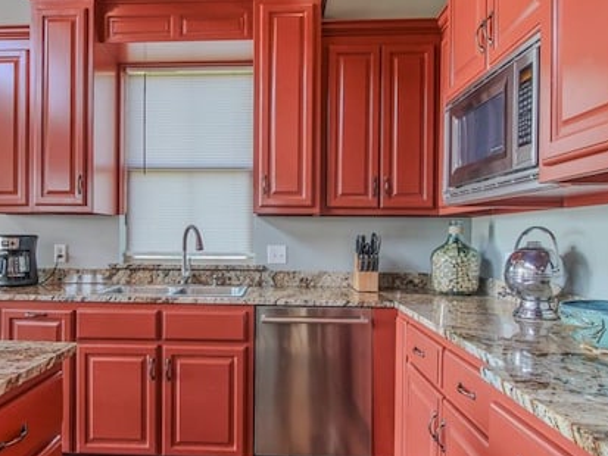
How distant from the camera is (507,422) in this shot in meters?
1.05

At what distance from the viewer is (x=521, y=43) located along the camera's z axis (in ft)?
5.00

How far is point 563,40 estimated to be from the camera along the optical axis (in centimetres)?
130

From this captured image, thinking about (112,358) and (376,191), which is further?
(376,191)

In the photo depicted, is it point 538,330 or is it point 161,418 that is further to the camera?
point 161,418

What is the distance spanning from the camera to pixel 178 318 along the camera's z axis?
2223mm

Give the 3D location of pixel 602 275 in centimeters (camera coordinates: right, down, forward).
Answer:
(108, 18, 178)

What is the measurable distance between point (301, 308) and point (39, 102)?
1.91 metres

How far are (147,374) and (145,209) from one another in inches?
45.8

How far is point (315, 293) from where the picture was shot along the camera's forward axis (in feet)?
8.35

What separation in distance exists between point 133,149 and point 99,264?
0.80 meters

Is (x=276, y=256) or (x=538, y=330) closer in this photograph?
(x=538, y=330)

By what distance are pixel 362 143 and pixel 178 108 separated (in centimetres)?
124

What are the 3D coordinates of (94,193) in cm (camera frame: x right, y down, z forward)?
(-123, -20, 252)

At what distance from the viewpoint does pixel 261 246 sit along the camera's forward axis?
2.90 m

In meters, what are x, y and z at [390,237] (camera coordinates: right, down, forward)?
(0.54, 0.06, 2.93)

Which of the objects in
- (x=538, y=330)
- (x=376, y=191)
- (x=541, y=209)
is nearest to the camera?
(x=538, y=330)

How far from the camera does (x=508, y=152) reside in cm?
160

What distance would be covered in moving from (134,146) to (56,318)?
1.25m

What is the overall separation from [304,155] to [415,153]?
0.64 meters

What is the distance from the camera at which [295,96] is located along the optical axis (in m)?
2.52

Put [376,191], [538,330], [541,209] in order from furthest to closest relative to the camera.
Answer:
1. [376,191]
2. [541,209]
3. [538,330]

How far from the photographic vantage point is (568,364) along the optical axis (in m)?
1.19
